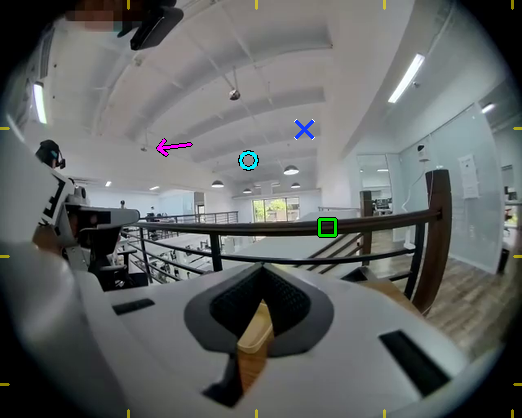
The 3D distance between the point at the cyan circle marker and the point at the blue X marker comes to 3.09 metres.
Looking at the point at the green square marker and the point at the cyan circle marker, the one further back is the point at the cyan circle marker.
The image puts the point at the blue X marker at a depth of 4.14 metres.
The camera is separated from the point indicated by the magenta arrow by 4.00 metres.
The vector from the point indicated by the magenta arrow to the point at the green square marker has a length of 6.26 metres.
